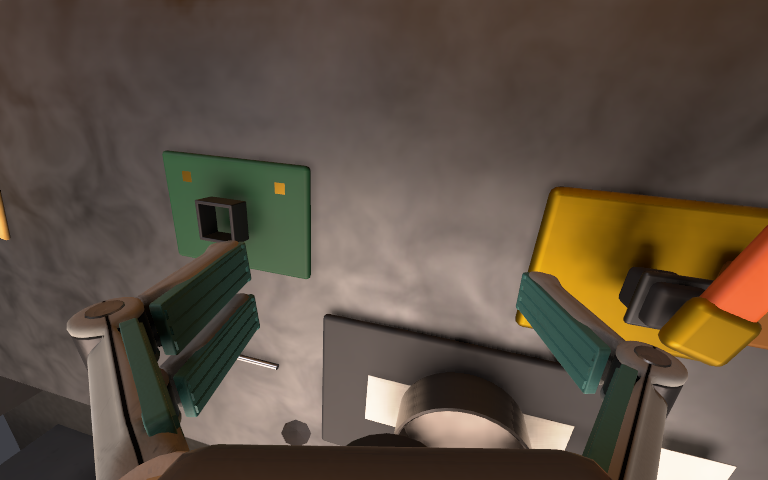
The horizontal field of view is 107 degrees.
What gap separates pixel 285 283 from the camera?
0.886 feet

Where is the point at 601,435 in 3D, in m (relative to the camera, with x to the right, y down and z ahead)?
(0.045, 0.040, 0.059)

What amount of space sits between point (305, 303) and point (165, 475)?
0.264m

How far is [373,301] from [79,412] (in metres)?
2.829

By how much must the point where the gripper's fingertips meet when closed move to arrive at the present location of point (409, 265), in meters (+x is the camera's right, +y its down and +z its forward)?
(0.020, -0.001, 0.105)

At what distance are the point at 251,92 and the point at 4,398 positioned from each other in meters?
2.351

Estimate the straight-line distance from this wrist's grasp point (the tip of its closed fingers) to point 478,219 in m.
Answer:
0.112

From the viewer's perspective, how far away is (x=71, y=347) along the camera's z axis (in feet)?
1.258

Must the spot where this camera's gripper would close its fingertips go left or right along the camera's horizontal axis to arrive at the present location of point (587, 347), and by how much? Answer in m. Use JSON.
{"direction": "right", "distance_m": 0.061}

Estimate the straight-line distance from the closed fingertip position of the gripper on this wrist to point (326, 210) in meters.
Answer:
0.126

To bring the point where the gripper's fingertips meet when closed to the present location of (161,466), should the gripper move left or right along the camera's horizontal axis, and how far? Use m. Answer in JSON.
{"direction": "left", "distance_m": 0.032}

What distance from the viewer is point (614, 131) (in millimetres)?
177

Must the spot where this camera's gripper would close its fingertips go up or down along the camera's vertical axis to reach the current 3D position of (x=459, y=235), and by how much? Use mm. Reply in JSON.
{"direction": "up", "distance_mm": 25}

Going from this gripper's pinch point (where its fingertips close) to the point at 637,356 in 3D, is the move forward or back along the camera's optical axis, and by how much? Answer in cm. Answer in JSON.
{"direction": "back", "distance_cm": 5.2}

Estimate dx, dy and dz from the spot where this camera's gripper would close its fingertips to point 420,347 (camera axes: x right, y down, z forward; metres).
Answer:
(0.030, 0.070, 0.115)

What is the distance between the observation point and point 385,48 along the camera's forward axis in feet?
0.628

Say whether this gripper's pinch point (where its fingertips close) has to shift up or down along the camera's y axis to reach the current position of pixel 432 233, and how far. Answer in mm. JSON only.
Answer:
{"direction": "up", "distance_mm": 27}

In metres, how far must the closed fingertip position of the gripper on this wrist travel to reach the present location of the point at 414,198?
0.104

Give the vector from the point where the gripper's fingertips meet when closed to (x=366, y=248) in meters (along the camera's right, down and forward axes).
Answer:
(-0.015, -0.015, 0.109)

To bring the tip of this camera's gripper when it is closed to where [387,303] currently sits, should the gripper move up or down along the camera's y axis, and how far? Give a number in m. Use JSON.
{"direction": "down", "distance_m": 0.034}
